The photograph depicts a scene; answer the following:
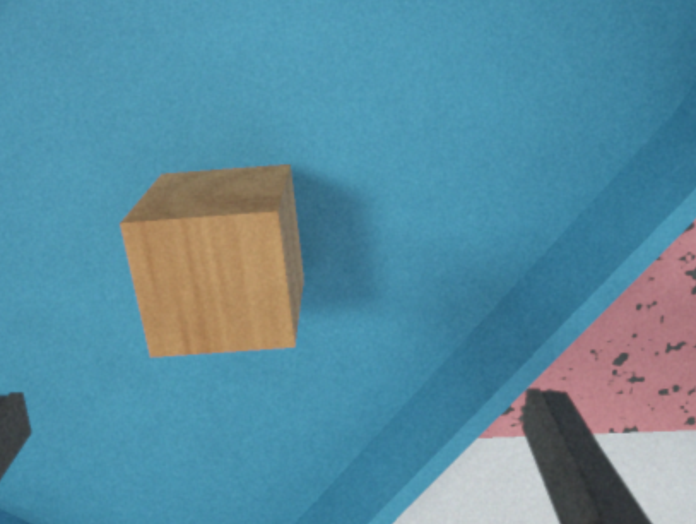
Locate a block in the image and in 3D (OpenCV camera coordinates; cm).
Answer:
(216,261), at (-3.4, 0.0, 16.6)

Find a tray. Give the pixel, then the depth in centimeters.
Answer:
(226, 16), 17.6 centimeters

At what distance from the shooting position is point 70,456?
0.244 m

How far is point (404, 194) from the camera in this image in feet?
0.655

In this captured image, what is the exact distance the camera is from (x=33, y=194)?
0.199 metres

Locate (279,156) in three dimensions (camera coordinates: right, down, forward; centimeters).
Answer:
(-2.1, -3.2, 19.4)

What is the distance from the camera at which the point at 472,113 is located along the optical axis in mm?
189

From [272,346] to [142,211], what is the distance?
49mm

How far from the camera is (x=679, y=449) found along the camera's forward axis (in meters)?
0.249

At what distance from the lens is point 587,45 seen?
0.590 feet

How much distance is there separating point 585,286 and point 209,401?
0.438 ft

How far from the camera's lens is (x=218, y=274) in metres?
0.167

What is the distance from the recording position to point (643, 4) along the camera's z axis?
175mm

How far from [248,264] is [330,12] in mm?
73

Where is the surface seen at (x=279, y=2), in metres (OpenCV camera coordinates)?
(-0.019, -0.072, 0.175)
